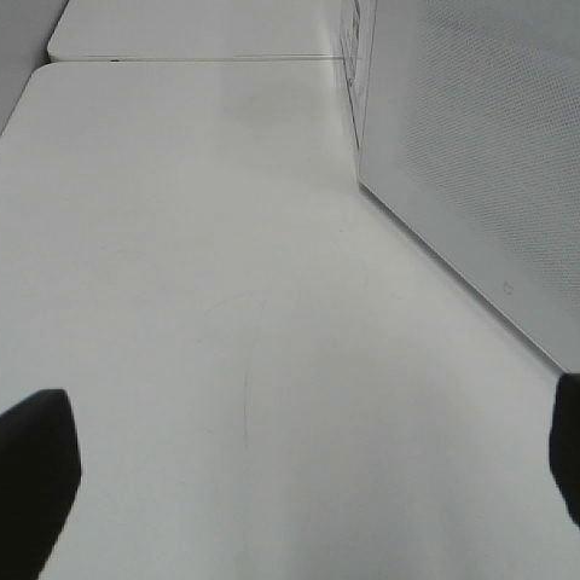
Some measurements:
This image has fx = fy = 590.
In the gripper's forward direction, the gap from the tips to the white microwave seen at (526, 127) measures 24.6 cm.
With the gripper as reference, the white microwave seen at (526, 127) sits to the right.
